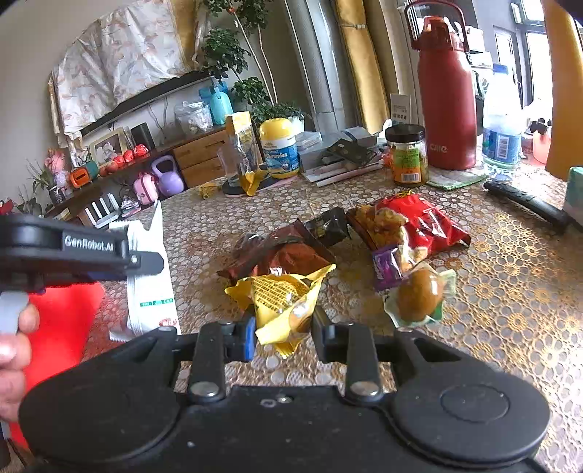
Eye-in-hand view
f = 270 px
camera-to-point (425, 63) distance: 320 millimetres
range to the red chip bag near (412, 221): 238 millimetres
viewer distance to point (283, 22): 1253 millimetres
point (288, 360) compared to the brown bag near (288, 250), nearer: point (288, 360)
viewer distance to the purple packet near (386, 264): 232 millimetres
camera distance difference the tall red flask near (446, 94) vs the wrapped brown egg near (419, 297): 130 millimetres
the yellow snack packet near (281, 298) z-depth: 129 millimetres
